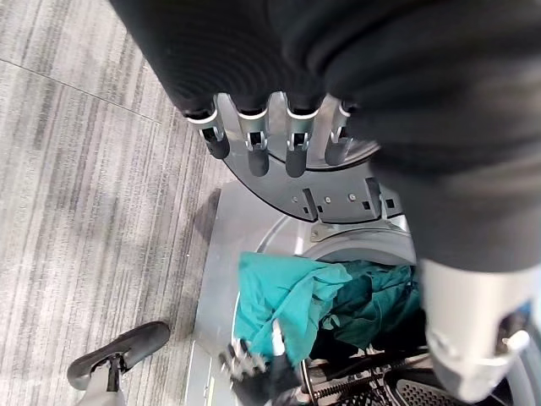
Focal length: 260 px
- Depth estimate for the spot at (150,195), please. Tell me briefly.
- Measured from the camera, the spot at (150,195) is 55.0 cm away.
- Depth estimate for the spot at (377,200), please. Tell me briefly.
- Measured from the camera, the spot at (377,200) is 27.0 cm away.
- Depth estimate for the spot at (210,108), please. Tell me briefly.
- Measured from the camera, the spot at (210,108) is 9.9 cm away.
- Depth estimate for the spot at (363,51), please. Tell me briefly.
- Measured from the camera, the spot at (363,51) is 4.5 cm away.
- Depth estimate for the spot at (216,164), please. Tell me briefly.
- Measured from the camera, the spot at (216,164) is 64.5 cm away.
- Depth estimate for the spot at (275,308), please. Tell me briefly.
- Measured from the camera, the spot at (275,308) is 39.5 cm away.
